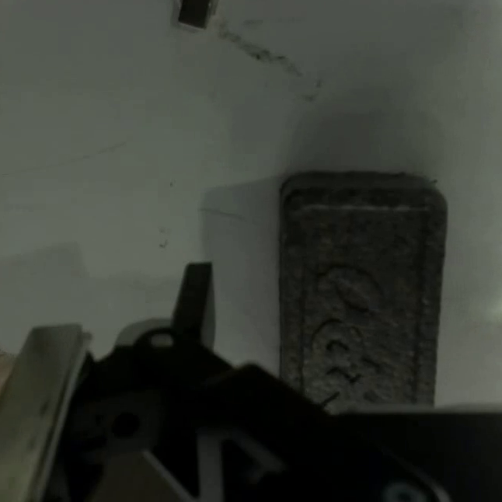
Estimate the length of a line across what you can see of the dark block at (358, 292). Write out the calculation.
Actual span ≈ 4.9 cm
Opposite edges: (279, 292), (440, 292)
Span in the image = 440 - 279 = 161 px
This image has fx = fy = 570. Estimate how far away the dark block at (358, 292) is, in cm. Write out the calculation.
Depth = focal length * actual span / span in the image = 570 * 4.9 / 161 = 17.3 cm
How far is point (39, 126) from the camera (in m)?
0.207
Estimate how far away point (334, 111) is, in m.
0.195
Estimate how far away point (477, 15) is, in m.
0.185
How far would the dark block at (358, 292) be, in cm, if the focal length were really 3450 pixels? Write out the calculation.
Depth = focal length * actual span / span in the image = 3450 * 4.9 / 161 = 105.0 cm
